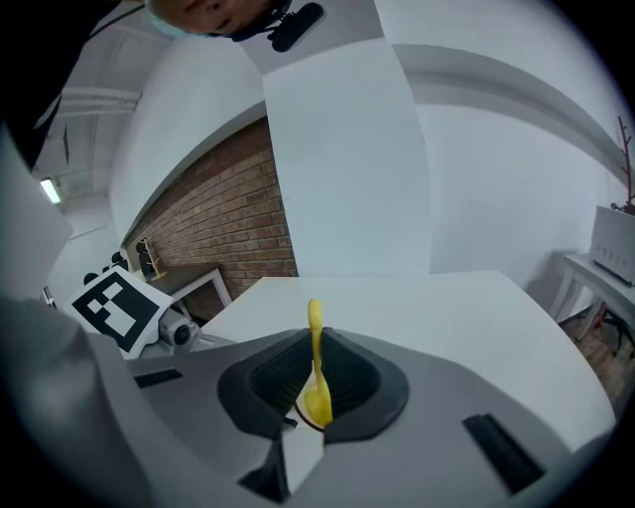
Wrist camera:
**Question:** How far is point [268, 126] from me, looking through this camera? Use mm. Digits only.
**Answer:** 491

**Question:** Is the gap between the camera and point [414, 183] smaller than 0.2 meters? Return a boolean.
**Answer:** False

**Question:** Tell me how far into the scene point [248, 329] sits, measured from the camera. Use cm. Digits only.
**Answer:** 28.9

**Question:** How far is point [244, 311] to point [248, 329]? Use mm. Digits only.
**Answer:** 82

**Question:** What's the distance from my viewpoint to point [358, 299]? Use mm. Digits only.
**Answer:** 330

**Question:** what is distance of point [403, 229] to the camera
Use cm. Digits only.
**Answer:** 34.1

